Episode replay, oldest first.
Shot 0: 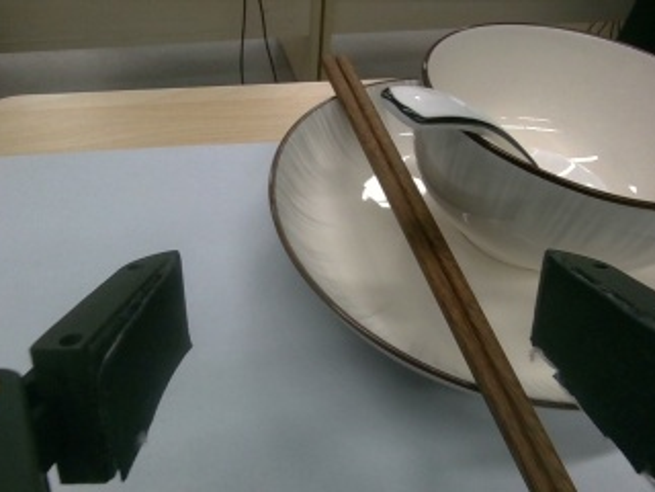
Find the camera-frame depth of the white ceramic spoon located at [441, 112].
11.4 centimetres
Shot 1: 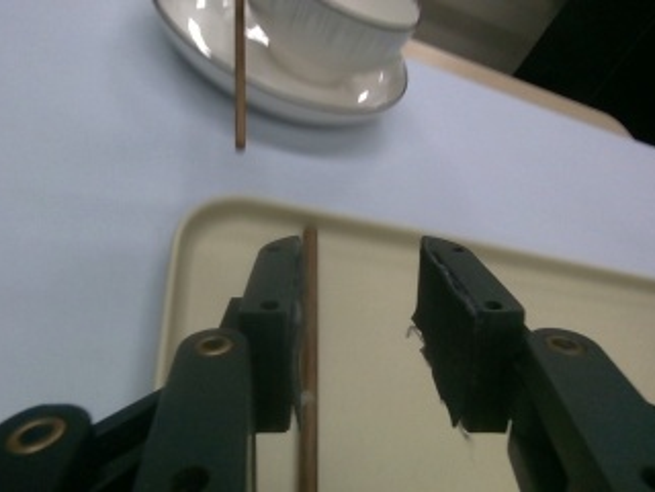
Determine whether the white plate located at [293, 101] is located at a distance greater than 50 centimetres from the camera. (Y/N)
N
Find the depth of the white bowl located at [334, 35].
25.3 centimetres
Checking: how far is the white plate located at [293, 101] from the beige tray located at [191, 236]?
10.6 centimetres
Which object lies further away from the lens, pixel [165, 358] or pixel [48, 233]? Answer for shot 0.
Pixel [48, 233]
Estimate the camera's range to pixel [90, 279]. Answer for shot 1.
16.7 centimetres
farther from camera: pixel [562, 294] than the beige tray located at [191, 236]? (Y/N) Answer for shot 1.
Y
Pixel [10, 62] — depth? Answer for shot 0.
123.4 centimetres
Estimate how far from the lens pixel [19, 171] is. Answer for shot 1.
18.2 centimetres
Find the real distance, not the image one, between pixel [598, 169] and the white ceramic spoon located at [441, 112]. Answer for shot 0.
11.2 centimetres
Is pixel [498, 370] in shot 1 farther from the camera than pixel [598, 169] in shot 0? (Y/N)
N
